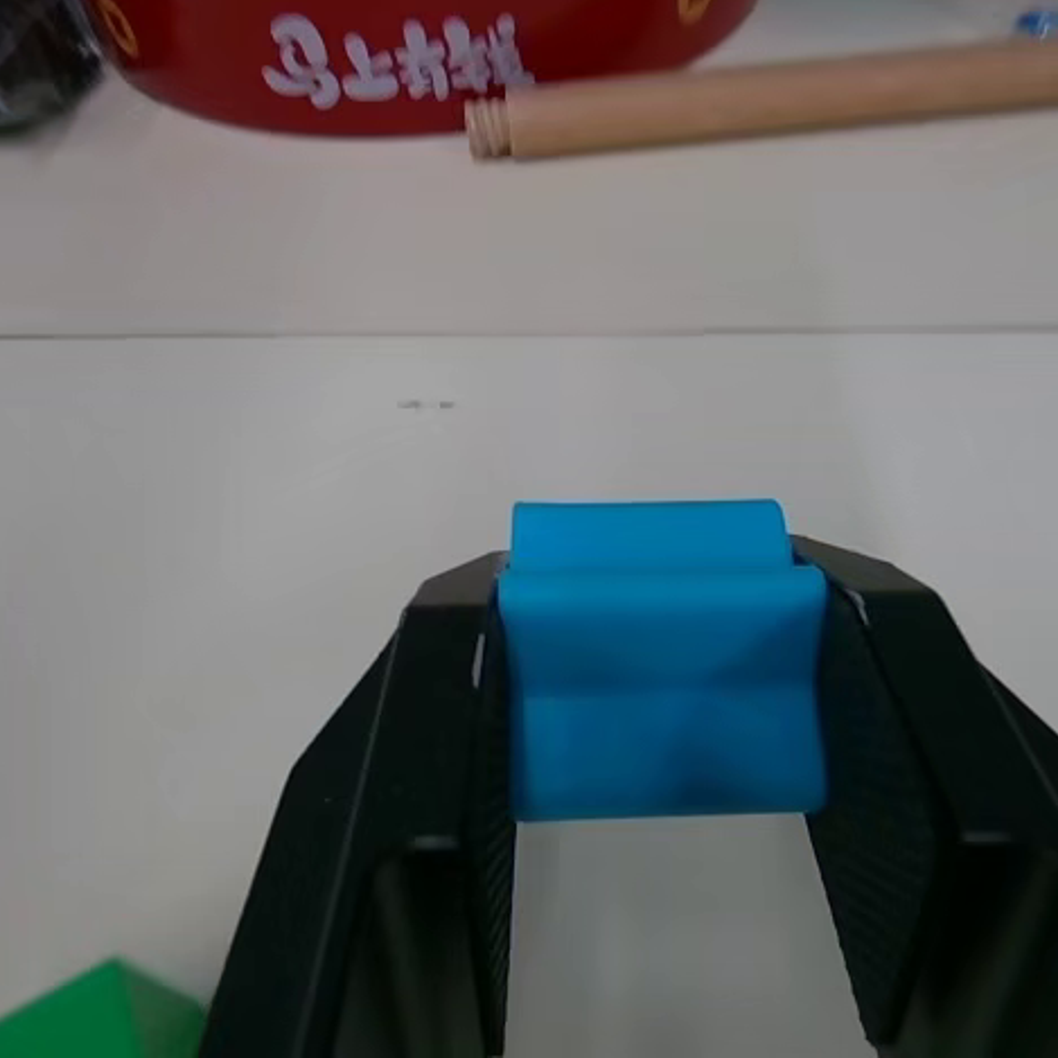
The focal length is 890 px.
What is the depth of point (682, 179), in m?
0.22
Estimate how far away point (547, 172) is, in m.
0.23
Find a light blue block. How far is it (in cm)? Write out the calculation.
Location: (666, 686)
Endpoints: (661, 504), (666, 815)
Apparent size = √((666 - 661)² + (815 - 504)²) = 311 px
Physical size ≈ 3.0 cm
Depth = focal length × physical size / apparent size = 890 × 3.0 / 311 = 8.6 cm
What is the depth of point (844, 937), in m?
0.07
